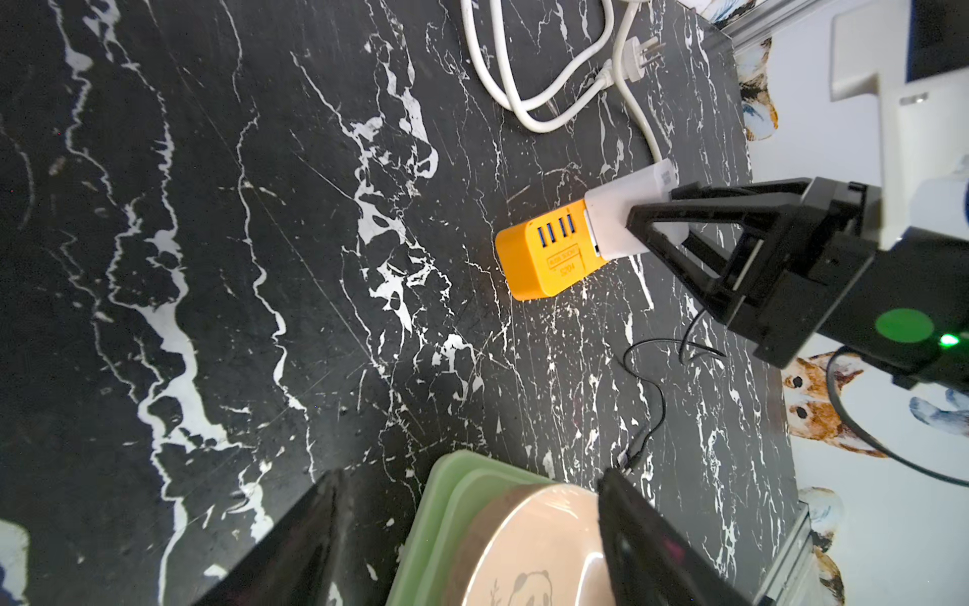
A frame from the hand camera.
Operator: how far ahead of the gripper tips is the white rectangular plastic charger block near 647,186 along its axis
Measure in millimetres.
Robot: 152 millimetres.
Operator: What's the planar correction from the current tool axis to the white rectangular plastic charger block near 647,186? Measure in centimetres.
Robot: Right by 10.7 centimetres, then up by 5.0 centimetres.
